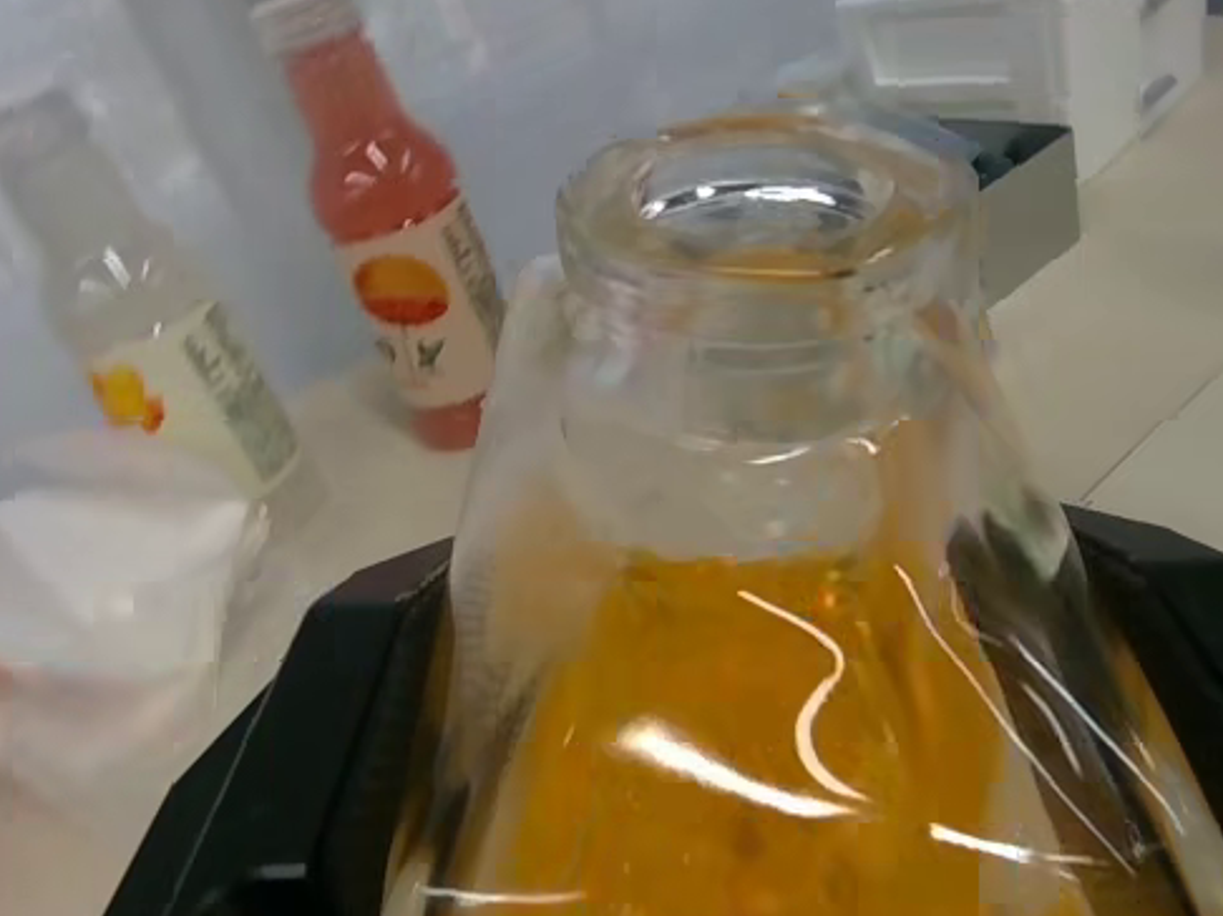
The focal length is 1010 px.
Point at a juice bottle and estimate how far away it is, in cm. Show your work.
Pixel: (386, 195)
Edges: (332, 240), (456, 183)
Size in pixels = sqrt((456 - 332)^2 + (240 - 183)^2) = 136 px
True size ≈ 5.9 cm
Distance from the camera = focal length * true size / size in pixels = 1010 * 5.9 / 136 = 43.8 cm
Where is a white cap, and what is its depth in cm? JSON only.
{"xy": [313, 13], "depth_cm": 38.5}
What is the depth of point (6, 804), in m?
0.34
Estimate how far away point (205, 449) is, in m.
0.41
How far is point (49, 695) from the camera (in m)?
0.36
